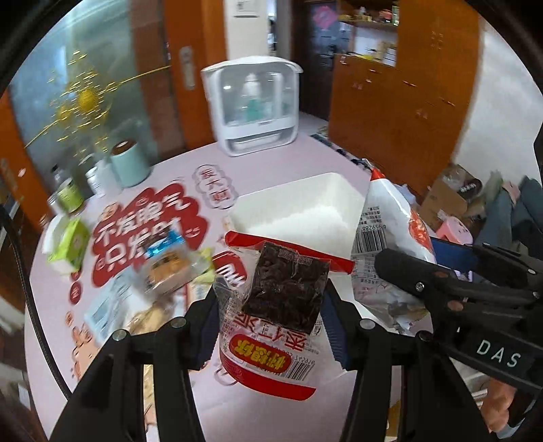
1. What distance separates the point at column 224, row 119 from the camera?
51.9 cm
2. Camera-to-point at column 207, row 143 range?
71.9 cm
3. What is the depth separation between the point at column 137, row 349 and the point at column 438, row 224, the farther of the two?
116.7 cm
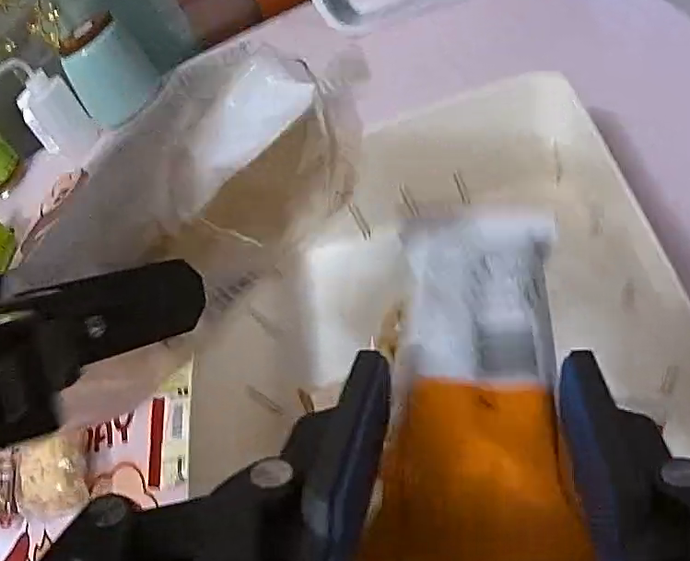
4. What distance separates the point at column 346, row 275 from the camera?
39.9 cm
5. Camera-to-point at column 302, row 473 range?
8.7 cm
6. What is the depth separation between the point at column 530, row 350 and the point at column 479, row 119, the farther of the two?
21.8 cm
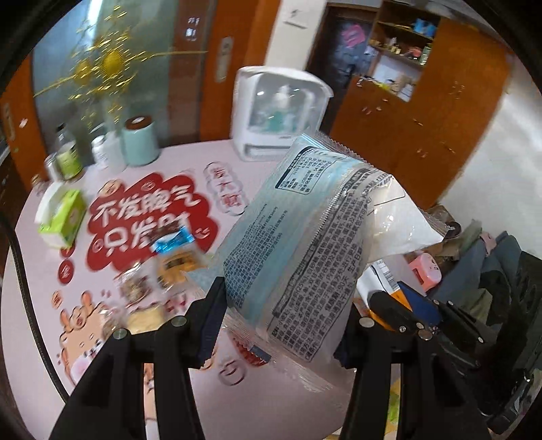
7. What distance separates the point at column 263, row 60 from the camera?
51.1 cm
8. Camera-to-point at column 334, row 97 range?
246.7 cm
9. What is the depth separation between the point at column 236, row 136 and the point at column 385, row 168, the farther of the two?
109.5 cm
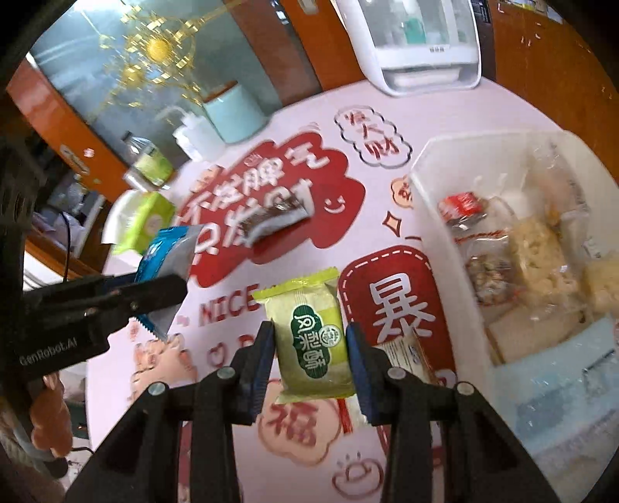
10. What distance separates the point at column 281, row 208 from the camera?
29.6 cm
11. Camera-to-point at column 248, row 157 range?
41.7 cm
12. What is the depth separation between the point at column 313, row 334 and the point at column 481, row 306, the farther of the two?
2.7 cm
